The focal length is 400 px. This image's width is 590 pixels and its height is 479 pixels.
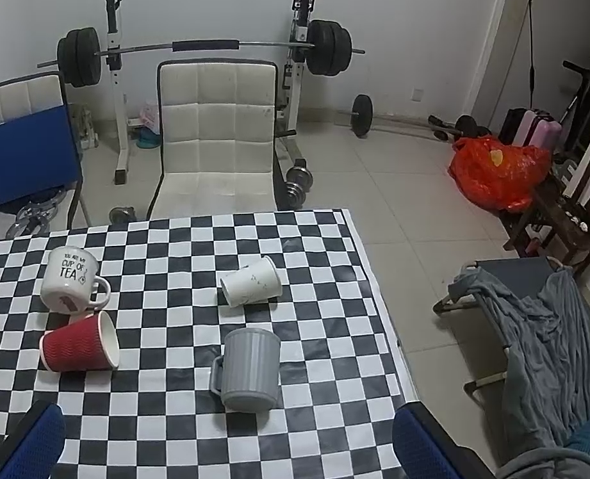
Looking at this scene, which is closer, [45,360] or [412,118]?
[45,360]

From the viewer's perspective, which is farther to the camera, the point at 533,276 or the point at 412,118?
the point at 412,118

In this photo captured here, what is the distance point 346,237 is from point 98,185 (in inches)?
62.60

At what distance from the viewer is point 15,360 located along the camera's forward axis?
0.50 m

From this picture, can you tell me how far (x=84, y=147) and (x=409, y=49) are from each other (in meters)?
2.16

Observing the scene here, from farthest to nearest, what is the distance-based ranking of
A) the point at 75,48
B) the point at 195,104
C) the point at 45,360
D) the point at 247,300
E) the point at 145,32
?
the point at 145,32 > the point at 75,48 > the point at 195,104 > the point at 247,300 > the point at 45,360

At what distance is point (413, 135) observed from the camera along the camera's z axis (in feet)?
9.08

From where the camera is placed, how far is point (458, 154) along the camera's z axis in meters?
2.35

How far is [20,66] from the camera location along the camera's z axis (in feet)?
4.89

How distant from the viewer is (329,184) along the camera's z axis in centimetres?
213.3

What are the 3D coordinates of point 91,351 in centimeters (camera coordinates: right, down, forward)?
(-27.8, 15.1, 47.7)

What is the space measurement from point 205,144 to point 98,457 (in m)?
1.09

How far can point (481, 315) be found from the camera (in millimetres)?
1656

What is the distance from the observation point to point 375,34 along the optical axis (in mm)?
2246

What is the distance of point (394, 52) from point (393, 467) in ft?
8.17

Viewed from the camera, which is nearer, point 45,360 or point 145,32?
point 45,360

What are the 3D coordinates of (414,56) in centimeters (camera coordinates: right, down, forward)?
(83.8, -124.4, 240.2)

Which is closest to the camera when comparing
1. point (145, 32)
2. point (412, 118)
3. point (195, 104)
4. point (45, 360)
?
point (45, 360)

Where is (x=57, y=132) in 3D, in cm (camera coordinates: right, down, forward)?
(-79.2, -39.6, 115.5)

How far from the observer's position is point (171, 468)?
443 millimetres

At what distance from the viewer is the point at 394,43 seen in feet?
7.57

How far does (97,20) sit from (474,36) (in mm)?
2399

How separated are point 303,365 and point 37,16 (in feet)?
7.22
